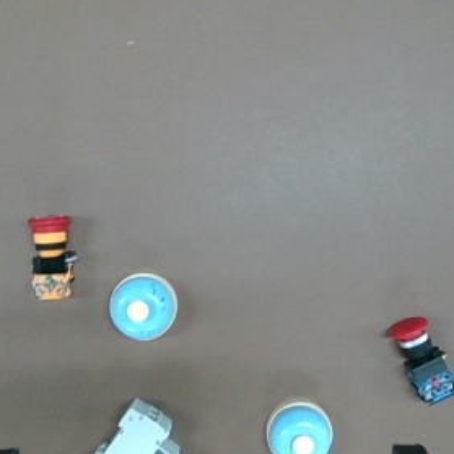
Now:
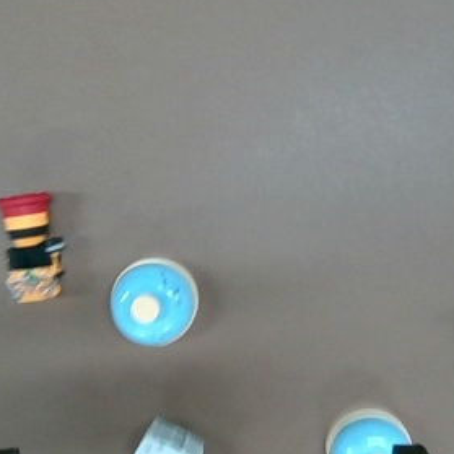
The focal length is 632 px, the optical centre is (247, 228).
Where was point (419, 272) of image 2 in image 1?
[346, 298]
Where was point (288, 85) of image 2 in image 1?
[259, 150]
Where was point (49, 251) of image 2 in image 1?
[66, 262]
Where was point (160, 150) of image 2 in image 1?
[157, 191]
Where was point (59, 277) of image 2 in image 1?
[71, 282]
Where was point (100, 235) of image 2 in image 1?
[105, 252]
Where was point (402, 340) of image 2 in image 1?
[330, 349]
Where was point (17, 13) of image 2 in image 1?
[55, 76]
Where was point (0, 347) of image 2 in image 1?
[19, 333]
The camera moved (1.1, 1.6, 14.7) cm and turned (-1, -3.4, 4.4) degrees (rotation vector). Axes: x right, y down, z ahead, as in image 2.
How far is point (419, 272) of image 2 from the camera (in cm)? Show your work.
Match in image 1: (346, 298)
Lens distortion: small
With the camera's turn undone = (346, 298) rotated by (1, 3.4, -4.4) degrees = (389, 278)
Shift in x = 389 − 419 = -30 px
Pixels from centre = 389 − 247 = 142 px
Depth = (focal length × move right − pixels from centre × move ahead) / shift = (632 × 1.1 − 142 × 14.7) / (-30) = (695.2 − 2087.4) / (-30) = -1392.2 / (-30) = 46.4 cm
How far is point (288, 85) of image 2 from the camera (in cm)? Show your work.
Match in image 1: (259, 150)
Lens distortion: small
With the camera's turn undone = (259, 150) rotated by (1, 3.4, -4.4) degrees = (290, 136)
Shift in y = 136 − 85 = 51 px
Pixels from centre = 136 − 228 = -92 px
Depth = (focal length × move down − pixels from centre × move ahead) / shift = (632 × 1.6 − (-92) × 14.7) / 51 = (1011.2 − (-1352.4)) / 51 = 2363.6 / 51 = 46.3 cm
